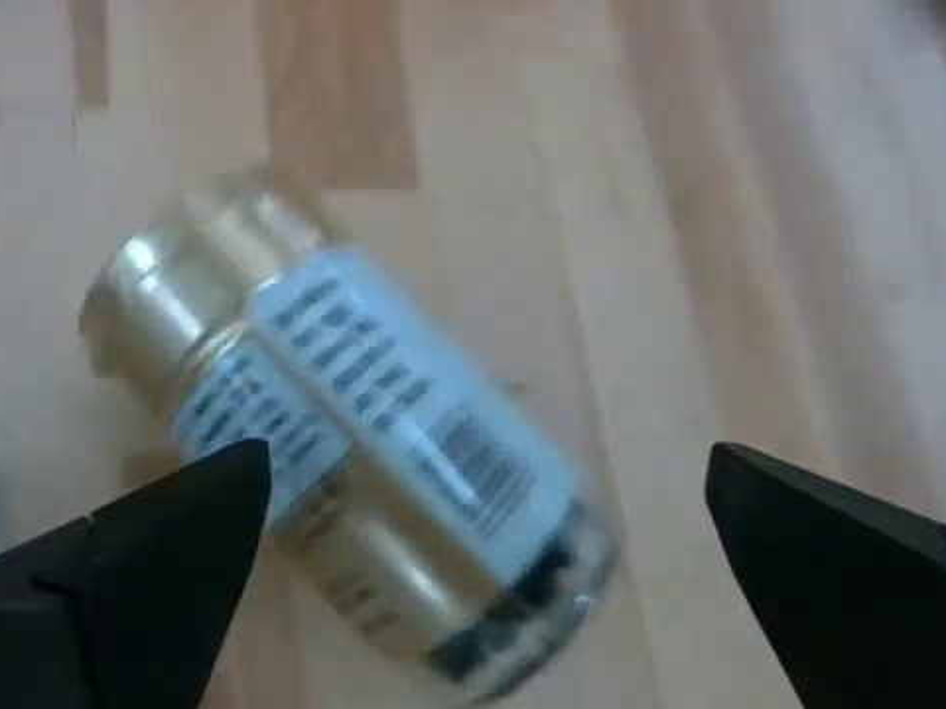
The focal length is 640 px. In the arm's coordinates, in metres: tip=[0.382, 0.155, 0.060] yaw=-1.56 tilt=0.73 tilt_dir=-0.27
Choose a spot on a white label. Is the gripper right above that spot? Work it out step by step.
White label: pixel (337, 451)
Spot straight below the gripper: (474, 477)
Error right in the picture ≈ -0.025 m
Error up in the picture ≈ 0.004 m
Picture right, in the arm's axes = (cos(yaw), sin(yaw)) = (cos(-1.56), sin(-1.56)) = (0.011, -1.000)
Picture up, in the arm's axes = (-sin(yaw), cos(yaw)) = (1.000, 0.011)
Move = error right × picture right + error up × picture up = -0.025 × (0.011, -1.000) + 0.004 × (1.000, 0.011) = (0.004, 0.025) m
Goal = tip + move = (0.382, 0.155) + (0.004, 0.025) = (0.386, 0.180) m
Distance to move = √(0.004² + 0.025²) = 0.025 m
Lined up (within 0.02 m)? 0.025 ≥ 0.02, so no
